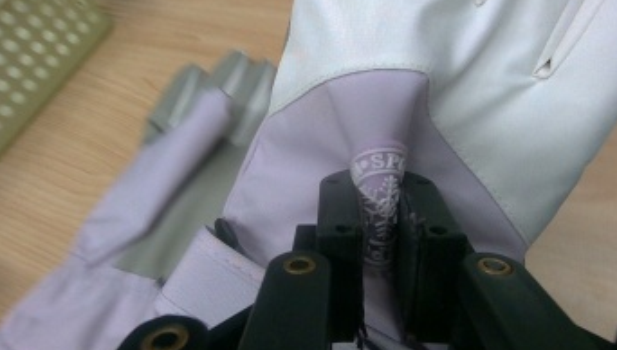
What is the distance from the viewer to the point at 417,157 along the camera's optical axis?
10.1cm

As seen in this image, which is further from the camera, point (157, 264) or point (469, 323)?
point (157, 264)

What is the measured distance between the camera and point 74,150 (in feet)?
1.112

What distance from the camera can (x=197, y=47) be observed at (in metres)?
0.371

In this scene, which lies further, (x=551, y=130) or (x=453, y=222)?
(x=551, y=130)

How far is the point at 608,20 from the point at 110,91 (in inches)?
14.78

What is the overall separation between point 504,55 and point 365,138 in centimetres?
4.3

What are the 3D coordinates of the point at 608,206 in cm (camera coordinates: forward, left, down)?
(20.9, -17.0, 1.8)

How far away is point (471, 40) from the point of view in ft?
0.316

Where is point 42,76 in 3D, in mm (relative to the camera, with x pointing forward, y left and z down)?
(371, 239, -88)

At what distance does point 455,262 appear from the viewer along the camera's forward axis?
7.2cm

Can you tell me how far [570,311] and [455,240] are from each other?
168 mm

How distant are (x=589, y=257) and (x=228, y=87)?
10.21 inches

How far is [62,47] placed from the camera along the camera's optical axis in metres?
0.378

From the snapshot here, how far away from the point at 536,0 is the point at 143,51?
368 millimetres

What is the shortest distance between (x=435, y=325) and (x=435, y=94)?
2.13 inches

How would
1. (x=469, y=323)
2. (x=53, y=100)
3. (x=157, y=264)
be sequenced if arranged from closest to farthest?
1. (x=469, y=323)
2. (x=157, y=264)
3. (x=53, y=100)

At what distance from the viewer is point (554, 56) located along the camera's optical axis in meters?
0.099

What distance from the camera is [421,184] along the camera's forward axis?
0.305 feet

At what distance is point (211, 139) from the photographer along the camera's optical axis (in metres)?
0.243

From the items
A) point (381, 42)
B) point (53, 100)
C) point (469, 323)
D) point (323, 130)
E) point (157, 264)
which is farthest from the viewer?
point (53, 100)

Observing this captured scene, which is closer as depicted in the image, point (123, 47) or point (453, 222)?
point (453, 222)

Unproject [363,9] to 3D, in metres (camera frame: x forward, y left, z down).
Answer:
(0.095, -0.013, -0.040)
